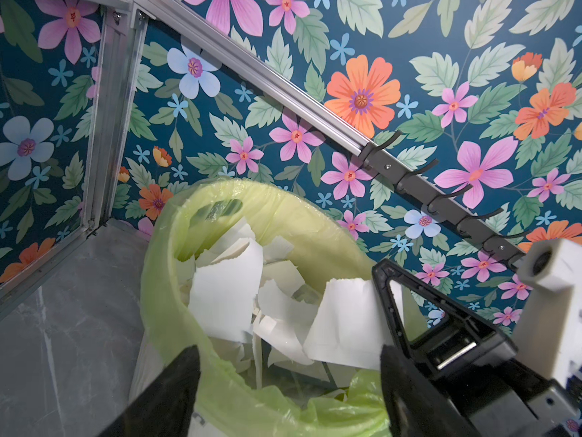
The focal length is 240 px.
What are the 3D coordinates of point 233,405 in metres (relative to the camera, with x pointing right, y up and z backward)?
(-0.034, -0.103, -0.143)

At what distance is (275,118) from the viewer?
42.5cm

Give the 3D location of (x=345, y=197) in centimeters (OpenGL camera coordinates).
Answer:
(10.9, 3.9, -49.4)

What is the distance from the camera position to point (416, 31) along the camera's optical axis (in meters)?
0.352

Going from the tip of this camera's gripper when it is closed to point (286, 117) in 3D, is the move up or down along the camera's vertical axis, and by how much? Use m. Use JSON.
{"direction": "up", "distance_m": 0.213}

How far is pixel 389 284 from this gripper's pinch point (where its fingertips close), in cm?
12.1

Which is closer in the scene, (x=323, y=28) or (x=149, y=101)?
(x=323, y=28)

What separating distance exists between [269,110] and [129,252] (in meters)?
0.384

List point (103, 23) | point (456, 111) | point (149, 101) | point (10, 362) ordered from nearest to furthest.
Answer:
point (10, 362)
point (103, 23)
point (456, 111)
point (149, 101)

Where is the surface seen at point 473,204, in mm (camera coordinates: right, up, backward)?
(361, 26, -477)

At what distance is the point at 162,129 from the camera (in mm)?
447

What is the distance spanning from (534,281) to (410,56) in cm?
33.7

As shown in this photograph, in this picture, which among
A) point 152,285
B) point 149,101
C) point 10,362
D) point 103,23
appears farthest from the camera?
point 149,101

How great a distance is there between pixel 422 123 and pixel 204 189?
1.214 ft

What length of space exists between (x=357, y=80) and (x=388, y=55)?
5.4 centimetres

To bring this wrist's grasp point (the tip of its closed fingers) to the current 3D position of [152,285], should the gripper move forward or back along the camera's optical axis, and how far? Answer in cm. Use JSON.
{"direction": "forward", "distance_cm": 7.8}

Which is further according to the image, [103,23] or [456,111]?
[456,111]

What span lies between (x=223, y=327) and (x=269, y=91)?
1.045 feet

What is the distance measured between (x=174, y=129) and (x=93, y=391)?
0.391m

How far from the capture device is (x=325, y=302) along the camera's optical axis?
206 mm

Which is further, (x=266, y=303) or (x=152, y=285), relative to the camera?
(x=266, y=303)

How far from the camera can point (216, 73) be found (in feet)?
1.299

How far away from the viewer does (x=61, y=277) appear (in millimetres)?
406

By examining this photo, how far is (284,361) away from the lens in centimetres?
22.0

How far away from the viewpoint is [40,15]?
27.1 cm

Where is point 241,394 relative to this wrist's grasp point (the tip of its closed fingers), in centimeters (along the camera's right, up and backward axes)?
(-3.0, -4.5, -4.8)

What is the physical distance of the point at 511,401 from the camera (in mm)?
123
